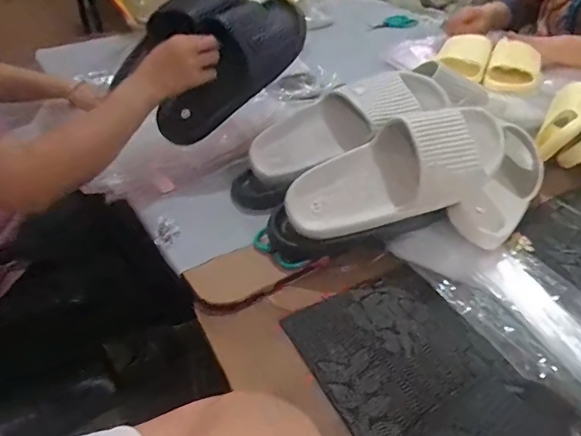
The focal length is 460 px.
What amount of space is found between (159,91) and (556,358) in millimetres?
555

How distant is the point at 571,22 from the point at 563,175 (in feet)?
1.848

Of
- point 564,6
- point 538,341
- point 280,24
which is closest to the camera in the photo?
point 538,341

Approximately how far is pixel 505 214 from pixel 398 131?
0.622ft

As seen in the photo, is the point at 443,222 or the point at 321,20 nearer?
the point at 443,222

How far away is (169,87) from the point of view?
0.611m

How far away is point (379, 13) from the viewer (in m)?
1.451

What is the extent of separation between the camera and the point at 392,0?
60.71 inches

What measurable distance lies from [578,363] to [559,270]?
13.3 cm

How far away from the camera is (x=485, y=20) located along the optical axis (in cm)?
113.0

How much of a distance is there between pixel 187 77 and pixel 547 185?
548 mm

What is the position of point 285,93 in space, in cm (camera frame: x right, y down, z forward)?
(-0.9, -22.8, 85.4)

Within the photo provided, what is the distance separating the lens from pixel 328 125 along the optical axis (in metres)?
0.645

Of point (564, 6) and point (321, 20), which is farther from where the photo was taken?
point (321, 20)

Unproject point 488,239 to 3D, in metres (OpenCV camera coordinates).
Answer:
(0.242, 0.027, 0.567)

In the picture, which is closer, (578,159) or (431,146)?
(431,146)

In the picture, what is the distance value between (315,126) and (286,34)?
0.153 metres

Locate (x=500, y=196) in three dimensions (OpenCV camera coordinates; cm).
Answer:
(27.0, -2.8, 59.8)

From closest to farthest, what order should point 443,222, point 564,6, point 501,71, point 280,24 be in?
point 443,222 → point 280,24 → point 501,71 → point 564,6

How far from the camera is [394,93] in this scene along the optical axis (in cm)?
61.0

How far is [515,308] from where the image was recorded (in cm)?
51.2

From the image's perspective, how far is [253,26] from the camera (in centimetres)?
64.2

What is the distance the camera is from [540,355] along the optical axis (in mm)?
472
